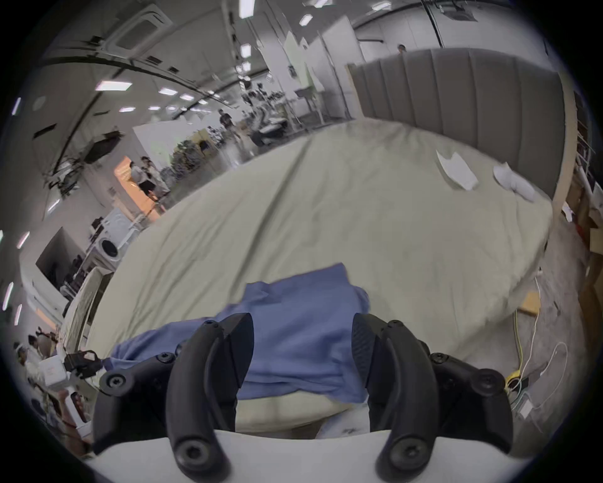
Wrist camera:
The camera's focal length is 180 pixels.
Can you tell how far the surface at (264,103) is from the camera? 308.3 centimeters.
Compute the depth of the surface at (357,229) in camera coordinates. 31.3 centimeters.
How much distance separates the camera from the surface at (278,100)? 338.7 centimeters.
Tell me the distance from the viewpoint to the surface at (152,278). 47.5 centimeters.
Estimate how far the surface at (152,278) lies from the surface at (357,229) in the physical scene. 66.1 centimeters.
